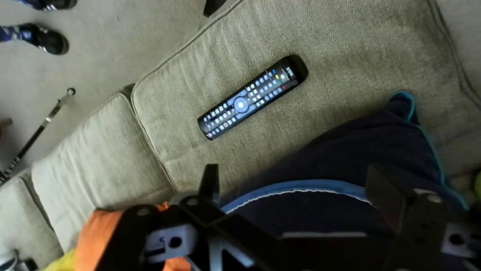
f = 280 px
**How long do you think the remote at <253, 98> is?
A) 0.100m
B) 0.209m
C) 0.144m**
B

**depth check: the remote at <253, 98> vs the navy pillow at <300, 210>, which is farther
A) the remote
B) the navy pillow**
A

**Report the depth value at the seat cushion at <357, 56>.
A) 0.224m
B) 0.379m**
B

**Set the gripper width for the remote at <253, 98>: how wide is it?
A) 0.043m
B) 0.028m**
A

